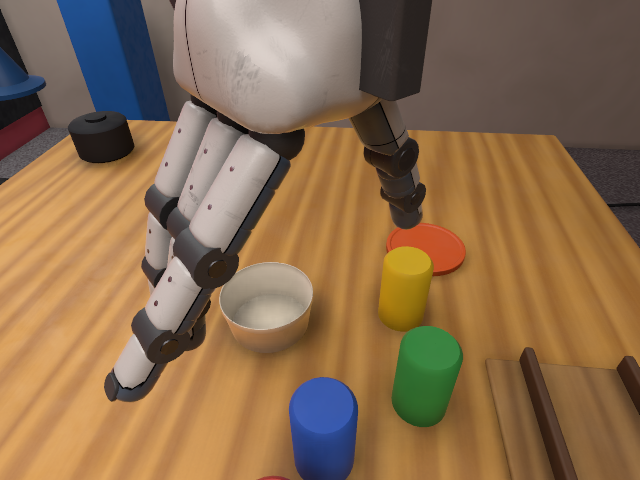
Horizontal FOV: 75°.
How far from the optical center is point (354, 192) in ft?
2.46

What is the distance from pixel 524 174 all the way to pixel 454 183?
14.3 cm

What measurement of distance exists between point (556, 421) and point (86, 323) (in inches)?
20.76

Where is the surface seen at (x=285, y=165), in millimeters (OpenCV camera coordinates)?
(-12, -25, 141)

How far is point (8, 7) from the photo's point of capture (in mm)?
2371

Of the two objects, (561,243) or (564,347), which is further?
(561,243)

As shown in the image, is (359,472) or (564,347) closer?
(359,472)

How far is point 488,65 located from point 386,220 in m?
2.00

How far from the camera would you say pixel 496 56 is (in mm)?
2235

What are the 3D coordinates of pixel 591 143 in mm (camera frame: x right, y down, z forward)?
(1600, -569, 2465)

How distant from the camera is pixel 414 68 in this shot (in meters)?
0.13

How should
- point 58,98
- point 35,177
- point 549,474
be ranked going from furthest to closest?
1. point 58,98
2. point 35,177
3. point 549,474

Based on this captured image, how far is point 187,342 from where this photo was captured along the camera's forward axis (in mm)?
155

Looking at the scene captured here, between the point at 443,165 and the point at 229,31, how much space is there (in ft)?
2.48

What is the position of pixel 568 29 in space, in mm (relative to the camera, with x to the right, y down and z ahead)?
(1258, -1066, 2119)

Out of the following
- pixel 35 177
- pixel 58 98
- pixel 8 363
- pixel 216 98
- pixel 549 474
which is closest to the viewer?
pixel 216 98

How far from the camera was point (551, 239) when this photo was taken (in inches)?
25.09

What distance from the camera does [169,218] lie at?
169 mm

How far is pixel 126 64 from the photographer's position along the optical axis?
1.99 meters

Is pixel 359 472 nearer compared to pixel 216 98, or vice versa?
pixel 216 98

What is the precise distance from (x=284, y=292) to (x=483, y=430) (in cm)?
27.5

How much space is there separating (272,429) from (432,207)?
451 millimetres

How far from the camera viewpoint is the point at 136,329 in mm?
151
